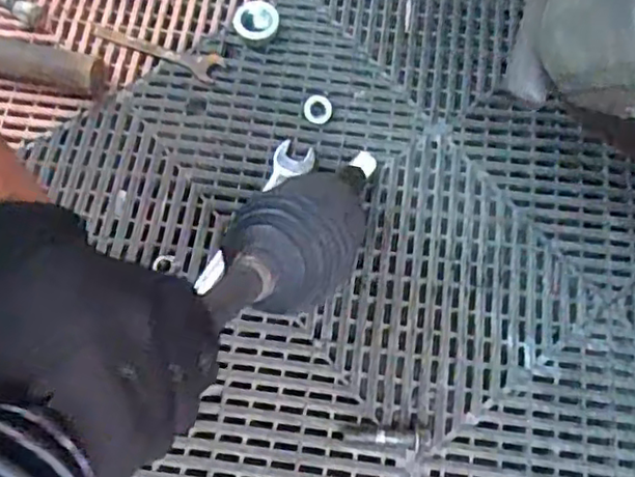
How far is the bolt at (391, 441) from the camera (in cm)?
48.2
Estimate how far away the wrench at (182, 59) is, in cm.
61.5
